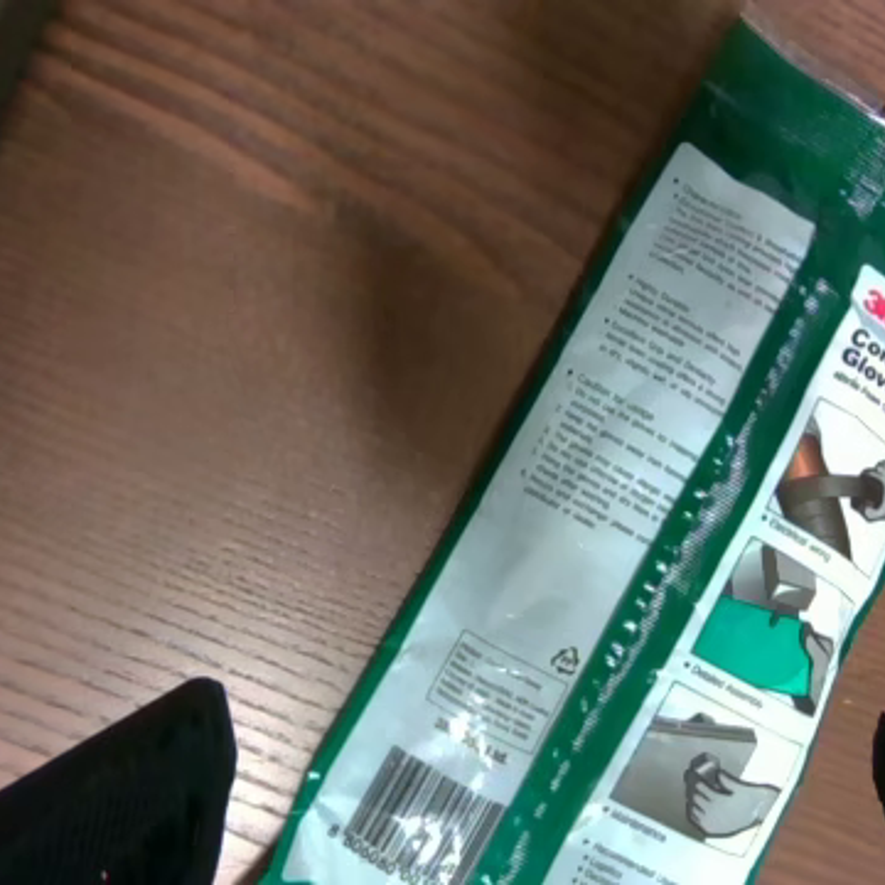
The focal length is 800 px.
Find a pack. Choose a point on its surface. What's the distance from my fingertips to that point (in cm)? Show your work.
Where the fingertips would meet: at (541, 726), depth ~ 9.5 cm
Pack: at (743, 492), depth ~ 23.4 cm
Ahead = object depth - fingertip depth = 23.4 - 9.5 = 13.9 cm
Right of the fingertips ~ 5.8 cm
Down from the fingertips ~ -2.0 cm
Straight-line distance = sqrt(ahead**2 + right**2 + down**2) = sqrt(13.9**2 + 5.8**2 + (-2.0)**2) = 15.2 cm
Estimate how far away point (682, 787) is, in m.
0.23
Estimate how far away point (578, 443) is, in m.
0.23
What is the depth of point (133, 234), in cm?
22.0
